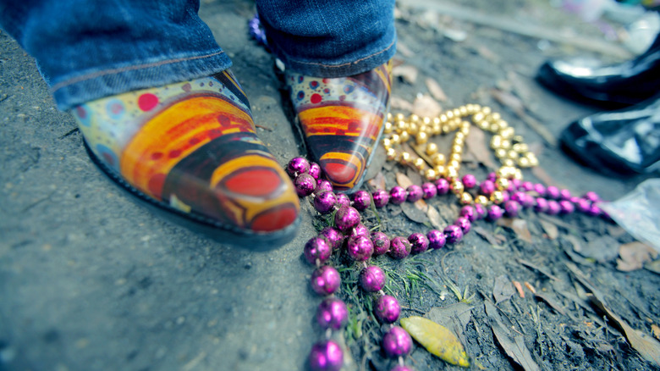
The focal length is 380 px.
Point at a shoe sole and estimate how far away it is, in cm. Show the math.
Pixel: (201, 220)
Opposite edges: (85, 147), (279, 246)
Size in the image = √((279 − 85)² + (246 − 147)²) = 218 px
Actual size ≈ 14.3 cm
Distance from the camera = focal length × actual size ÷ size in the image = 380 × 14.3 ÷ 218 = 24.9 cm
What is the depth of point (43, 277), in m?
0.232
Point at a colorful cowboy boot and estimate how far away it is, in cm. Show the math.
Pixel: (195, 159)
Opposite edges: (90, 102), (298, 222)
Size in the image = √((298 − 90)² + (222 − 102)²) = 240 px
Actual size ≈ 16.0 cm
Distance from the camera = focal length × actual size ÷ size in the image = 380 × 16.0 ÷ 240 = 25.3 cm
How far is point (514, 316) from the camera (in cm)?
33.7
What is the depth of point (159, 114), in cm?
26.1
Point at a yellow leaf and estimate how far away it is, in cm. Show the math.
Pixel: (436, 340)
Opposite edges: (402, 318), (469, 362)
Size in the image = √((469 − 402)² + (362 − 318)²) = 80 px
Actual size ≈ 6.1 cm
Distance from the camera = focal length × actual size ÷ size in the image = 380 × 6.1 ÷ 80 = 29.0 cm
